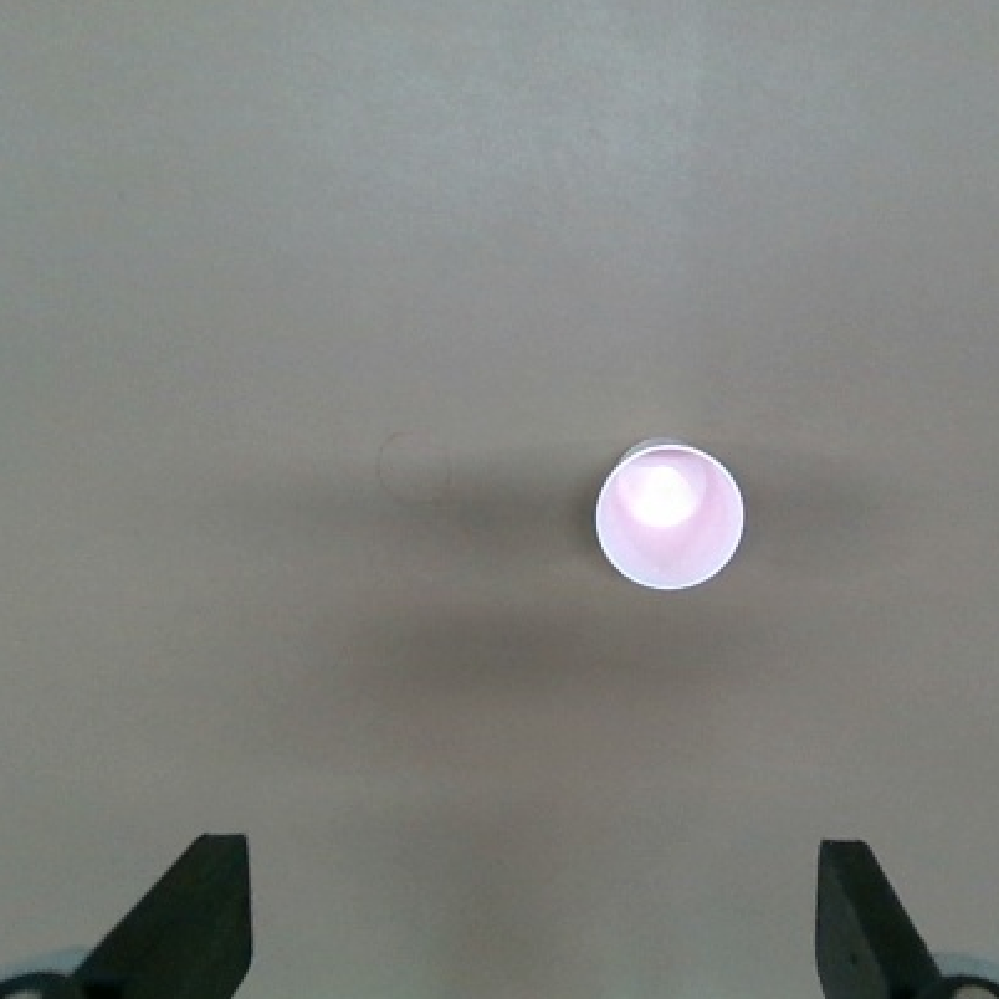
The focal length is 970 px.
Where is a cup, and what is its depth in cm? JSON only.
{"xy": [669, 513], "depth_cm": 55.9}
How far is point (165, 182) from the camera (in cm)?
52.5
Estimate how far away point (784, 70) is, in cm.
51.9
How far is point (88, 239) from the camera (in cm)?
53.2
